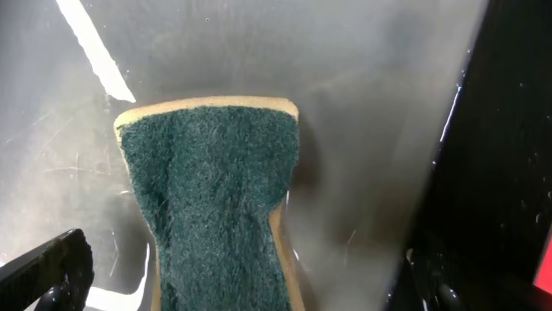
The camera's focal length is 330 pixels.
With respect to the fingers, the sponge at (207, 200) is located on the left.
